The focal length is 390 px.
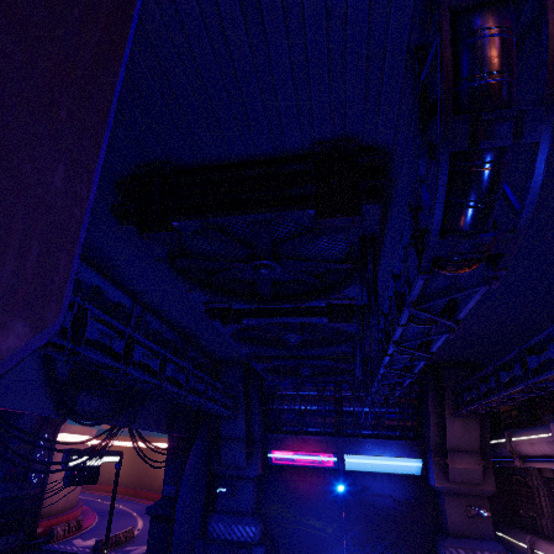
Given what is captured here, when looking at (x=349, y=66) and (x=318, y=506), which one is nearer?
(x=349, y=66)

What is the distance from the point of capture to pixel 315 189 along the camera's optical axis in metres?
7.36

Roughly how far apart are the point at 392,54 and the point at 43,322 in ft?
18.8

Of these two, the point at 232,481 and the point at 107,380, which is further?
the point at 232,481

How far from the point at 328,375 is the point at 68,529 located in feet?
98.8

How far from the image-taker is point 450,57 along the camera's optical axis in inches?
175

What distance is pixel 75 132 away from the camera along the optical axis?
8.09 feet

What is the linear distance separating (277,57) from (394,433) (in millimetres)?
25305

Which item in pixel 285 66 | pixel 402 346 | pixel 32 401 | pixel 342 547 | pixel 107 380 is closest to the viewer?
pixel 285 66

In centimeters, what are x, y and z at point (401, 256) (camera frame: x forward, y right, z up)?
(785, 233, 39)

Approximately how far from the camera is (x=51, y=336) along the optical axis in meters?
2.14

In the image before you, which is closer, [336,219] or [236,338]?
[336,219]

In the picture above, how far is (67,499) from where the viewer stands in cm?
3686

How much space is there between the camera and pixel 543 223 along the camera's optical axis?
974 centimetres

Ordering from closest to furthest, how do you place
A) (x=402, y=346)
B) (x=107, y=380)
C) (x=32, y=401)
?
(x=402, y=346), (x=32, y=401), (x=107, y=380)

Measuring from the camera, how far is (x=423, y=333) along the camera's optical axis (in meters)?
9.09

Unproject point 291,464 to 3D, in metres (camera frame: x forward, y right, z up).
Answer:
(26.49, 0.86, -12.58)

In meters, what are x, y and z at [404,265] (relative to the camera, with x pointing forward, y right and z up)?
(7.39, 2.23, 0.19)

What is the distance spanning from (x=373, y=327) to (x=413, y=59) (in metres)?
12.7

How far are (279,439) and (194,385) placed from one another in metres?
12.0

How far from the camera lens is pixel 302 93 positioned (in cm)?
627

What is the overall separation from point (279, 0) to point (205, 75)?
4.93ft

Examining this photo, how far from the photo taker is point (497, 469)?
25142 millimetres
